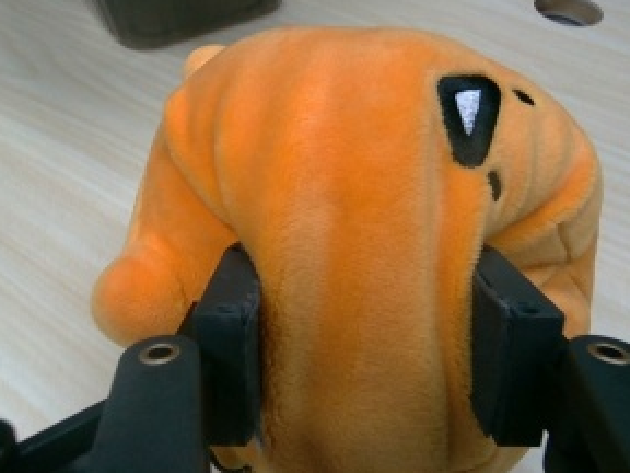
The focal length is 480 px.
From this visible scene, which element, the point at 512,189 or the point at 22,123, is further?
the point at 22,123

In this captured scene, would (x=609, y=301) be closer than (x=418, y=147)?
No

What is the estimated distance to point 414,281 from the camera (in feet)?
0.25

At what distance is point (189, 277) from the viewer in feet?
0.34

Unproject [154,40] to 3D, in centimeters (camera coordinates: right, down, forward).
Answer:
(-10.7, -13.1, 31.8)

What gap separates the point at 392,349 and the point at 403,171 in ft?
0.10

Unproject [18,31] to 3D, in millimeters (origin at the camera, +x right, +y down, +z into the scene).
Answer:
(-203, -140, 325)

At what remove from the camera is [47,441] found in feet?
0.20

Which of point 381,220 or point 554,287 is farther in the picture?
point 554,287

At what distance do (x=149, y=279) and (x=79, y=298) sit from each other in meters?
0.12

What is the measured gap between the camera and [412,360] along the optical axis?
0.08 metres

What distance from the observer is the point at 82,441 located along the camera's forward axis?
0.209 ft

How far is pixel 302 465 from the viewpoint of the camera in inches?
3.25

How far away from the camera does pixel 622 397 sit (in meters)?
0.06

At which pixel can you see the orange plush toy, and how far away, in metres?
(368, 220), 0.077 metres

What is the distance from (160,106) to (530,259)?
0.24 metres

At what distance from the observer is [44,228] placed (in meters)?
0.23

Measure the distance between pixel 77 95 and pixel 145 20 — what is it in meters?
0.07
